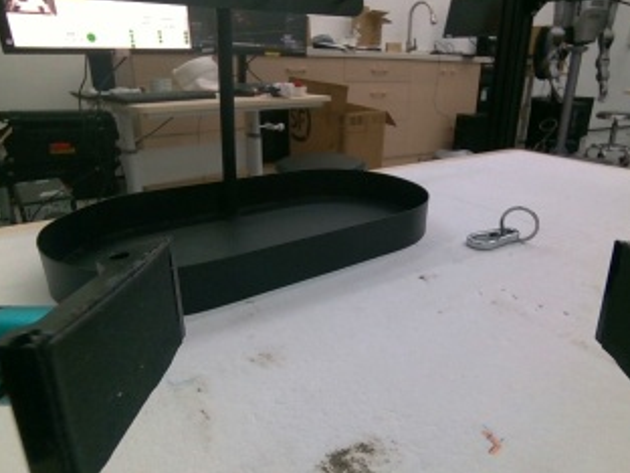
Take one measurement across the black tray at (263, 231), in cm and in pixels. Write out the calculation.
True size ≈ 25.6 cm
Edge pixels: (45, 269), (425, 217)
Apparent size = √((425 - 45)² + (269 - 217)²) = 384 px
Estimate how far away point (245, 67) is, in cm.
203.1
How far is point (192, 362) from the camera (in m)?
0.210
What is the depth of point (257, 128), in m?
1.961
